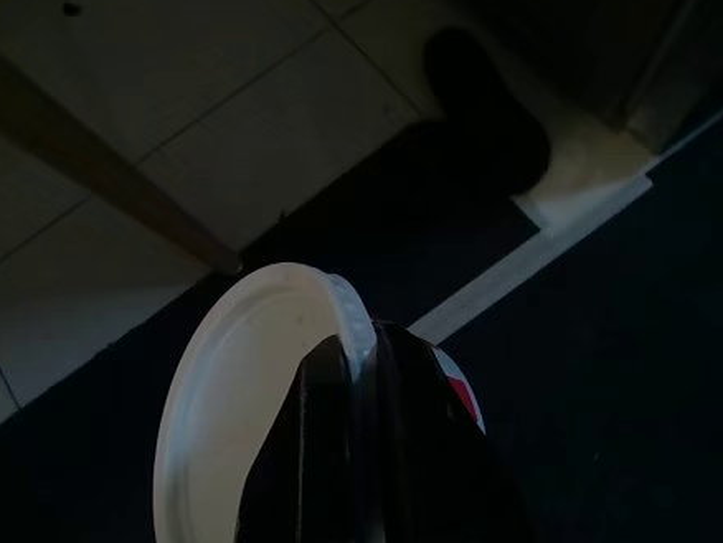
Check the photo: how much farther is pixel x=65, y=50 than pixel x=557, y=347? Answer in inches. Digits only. 6.6
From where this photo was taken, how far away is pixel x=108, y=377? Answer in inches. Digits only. 28.9
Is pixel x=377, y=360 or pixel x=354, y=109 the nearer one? pixel x=377, y=360
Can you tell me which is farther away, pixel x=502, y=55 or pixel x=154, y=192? pixel x=502, y=55
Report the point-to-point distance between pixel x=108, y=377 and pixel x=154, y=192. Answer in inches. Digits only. 10.4
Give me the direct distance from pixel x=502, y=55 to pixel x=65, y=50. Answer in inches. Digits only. 23.0
